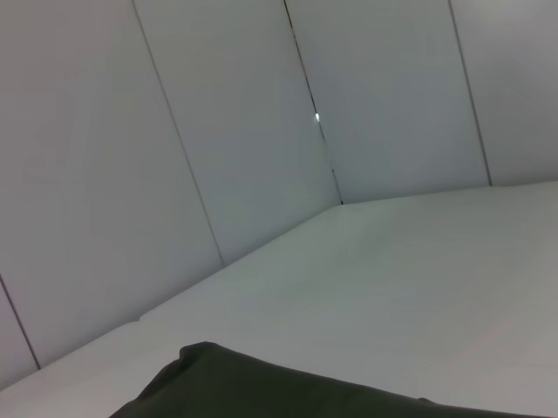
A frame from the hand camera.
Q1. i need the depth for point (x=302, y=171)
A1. roughly 1232 mm

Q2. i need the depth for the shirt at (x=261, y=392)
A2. roughly 524 mm

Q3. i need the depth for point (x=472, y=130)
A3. roughly 1002 mm

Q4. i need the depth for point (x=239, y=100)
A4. roughly 1119 mm

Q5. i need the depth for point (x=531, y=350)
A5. roughly 457 mm

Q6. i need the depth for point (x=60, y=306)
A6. roughly 847 mm

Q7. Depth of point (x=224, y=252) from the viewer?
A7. roughly 1070 mm

